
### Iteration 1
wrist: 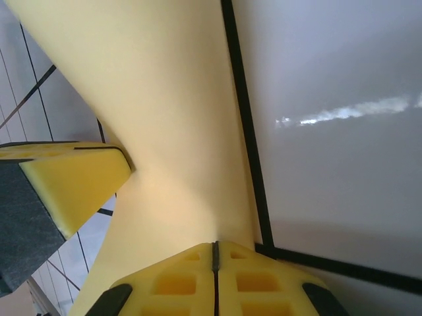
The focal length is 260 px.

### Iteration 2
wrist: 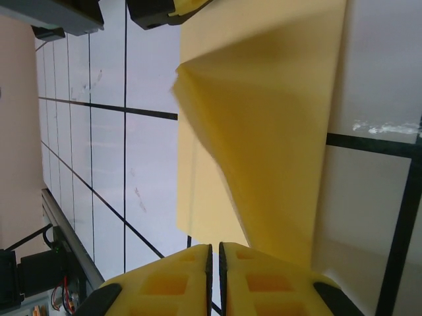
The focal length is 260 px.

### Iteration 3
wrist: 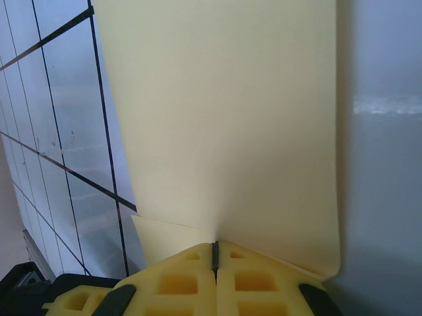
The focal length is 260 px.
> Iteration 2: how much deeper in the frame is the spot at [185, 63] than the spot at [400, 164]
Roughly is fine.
3 inches
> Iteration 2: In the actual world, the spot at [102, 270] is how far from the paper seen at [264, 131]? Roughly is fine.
11 inches
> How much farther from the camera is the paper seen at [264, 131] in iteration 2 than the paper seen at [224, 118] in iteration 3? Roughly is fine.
1 inch
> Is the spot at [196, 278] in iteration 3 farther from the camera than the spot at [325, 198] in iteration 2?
No
